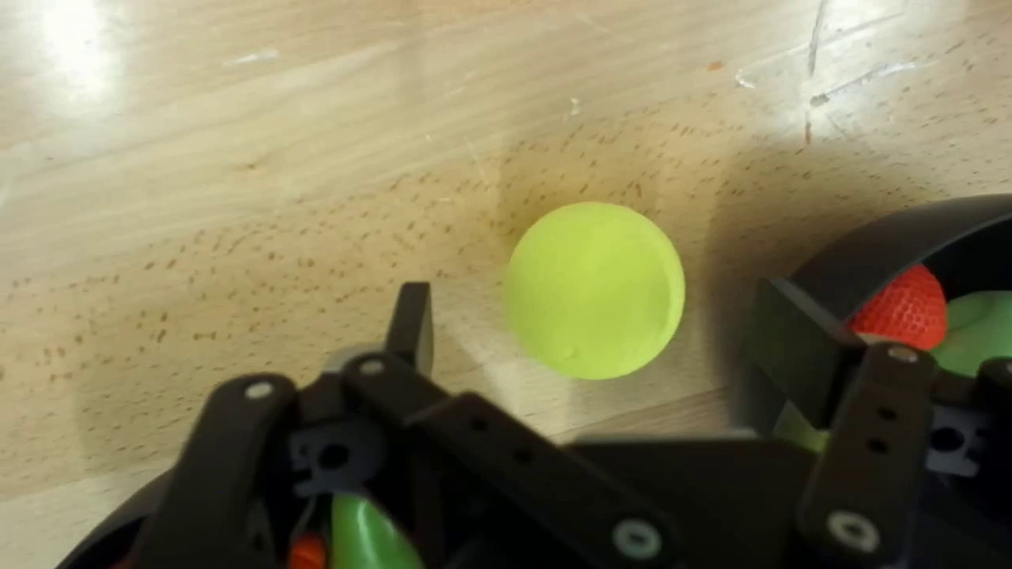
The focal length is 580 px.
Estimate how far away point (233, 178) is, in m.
0.201
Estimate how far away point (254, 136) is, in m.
0.197
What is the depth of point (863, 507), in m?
0.070
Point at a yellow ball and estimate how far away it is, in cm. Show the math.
Position in the image: (593, 292)
Edge pixels: (504, 285), (685, 296)
Apparent size = sqrt((685 - 504)**2 + (296 - 285)**2) = 181 px
Real size ~ 5.7 cm
Depth = focal length * real size / apparent size = 580 * 5.7 / 181 = 18.3 cm
